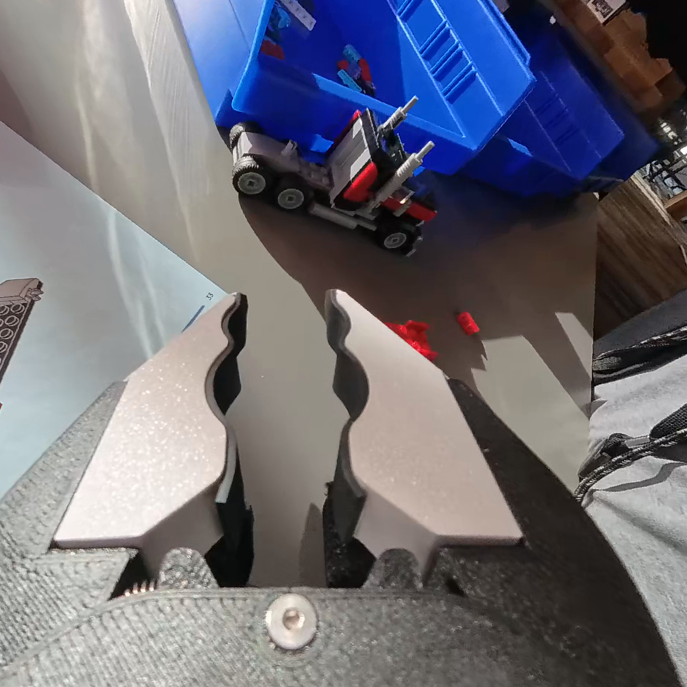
Measured from the camera, the grey tabletop seen at (x=53, y=24) is nineteen centimetres away.
The surface at (x=342, y=250) has a depth from the camera of twenty-six centimetres.
Relative to the camera, the surface at (x=392, y=412) sits at a depth of nine centimetres.
The photo places the surface at (x=286, y=124) at a depth of twenty-three centimetres.
The estimated depth of the surface at (x=231, y=545) from the camera is fourteen centimetres.
In the depth comparison of the surface at (x=219, y=564) and the surface at (x=639, y=247), the closer one is the surface at (x=219, y=564).
As the crow flies, the surface at (x=36, y=72) to the grey tabletop seen at (x=53, y=24) is four centimetres.
